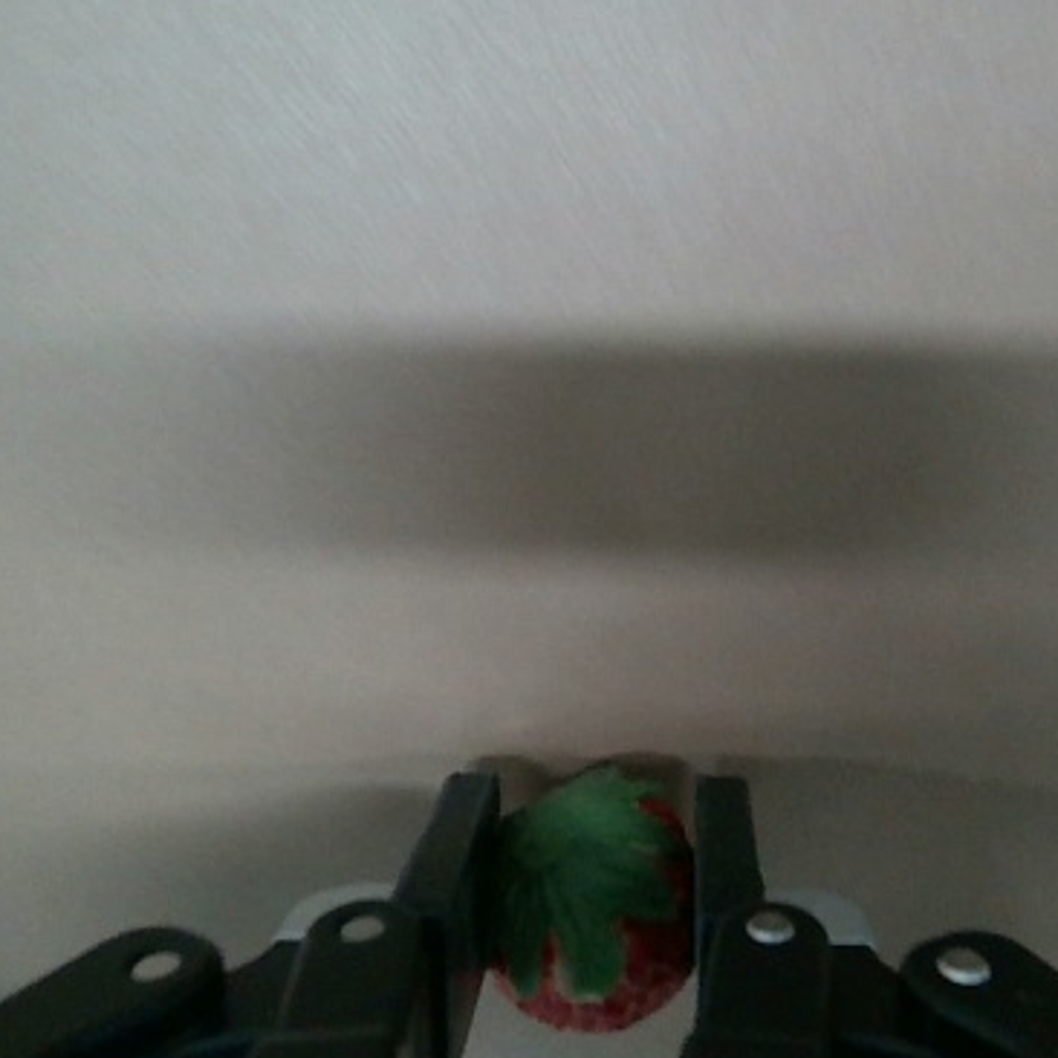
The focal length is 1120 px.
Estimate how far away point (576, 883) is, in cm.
13.4
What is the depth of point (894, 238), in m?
0.152
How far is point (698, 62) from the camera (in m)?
0.147
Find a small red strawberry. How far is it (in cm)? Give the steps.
Pixel: (591, 906)
Endpoints: (591, 767), (591, 1030)
Size in pixels = 1030 - 767 = 263 px
Real size ≈ 3.1 cm
Distance from the camera = focal length · real size / size in pixels = 1120 · 3.1 / 263 = 13.2 cm
